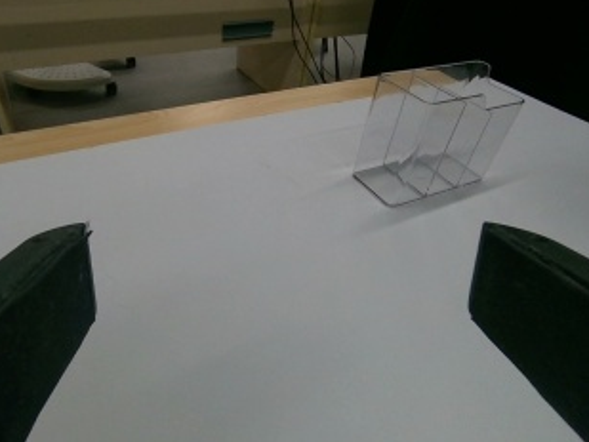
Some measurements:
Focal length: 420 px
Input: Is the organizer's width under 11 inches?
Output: yes
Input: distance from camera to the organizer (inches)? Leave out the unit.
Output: 12.4
